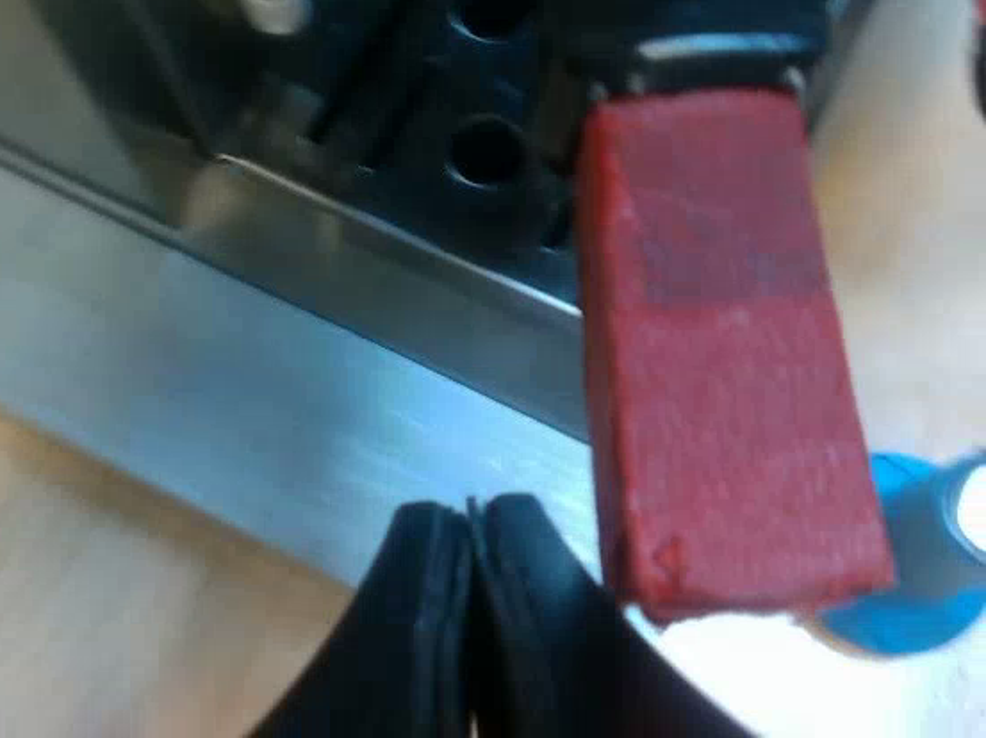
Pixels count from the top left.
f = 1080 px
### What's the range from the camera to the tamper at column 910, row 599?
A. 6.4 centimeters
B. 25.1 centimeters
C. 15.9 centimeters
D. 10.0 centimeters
B

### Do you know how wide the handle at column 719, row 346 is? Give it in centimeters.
2.1 centimeters

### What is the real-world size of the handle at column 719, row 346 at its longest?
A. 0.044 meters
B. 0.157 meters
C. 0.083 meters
A

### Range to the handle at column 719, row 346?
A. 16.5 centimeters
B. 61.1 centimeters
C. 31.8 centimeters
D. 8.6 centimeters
D

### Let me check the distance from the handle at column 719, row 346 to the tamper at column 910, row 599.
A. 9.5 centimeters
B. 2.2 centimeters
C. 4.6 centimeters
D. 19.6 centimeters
D

